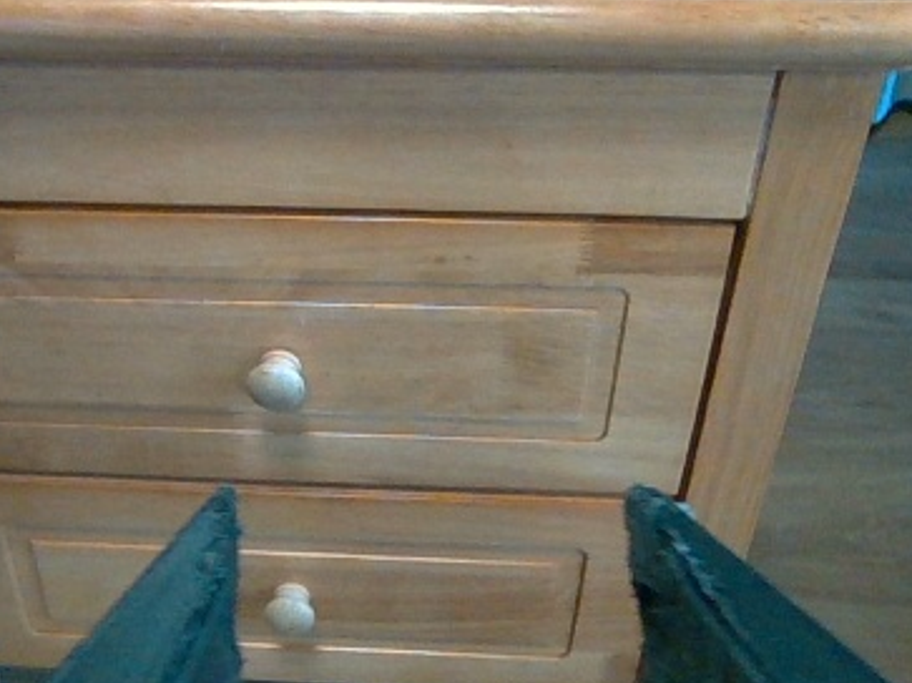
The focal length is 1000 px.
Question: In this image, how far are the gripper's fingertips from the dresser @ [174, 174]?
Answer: 30.9cm.

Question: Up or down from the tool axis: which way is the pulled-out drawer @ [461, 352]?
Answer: Down.

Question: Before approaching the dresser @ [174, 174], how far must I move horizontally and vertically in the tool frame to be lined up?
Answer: 7.2cm to the left, 8.9cm down.

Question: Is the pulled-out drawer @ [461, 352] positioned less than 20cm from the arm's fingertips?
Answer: No.

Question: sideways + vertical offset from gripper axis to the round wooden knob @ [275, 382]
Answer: 3.5cm to the left, 17.6cm down.

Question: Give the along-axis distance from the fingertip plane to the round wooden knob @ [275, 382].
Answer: 26.9cm.

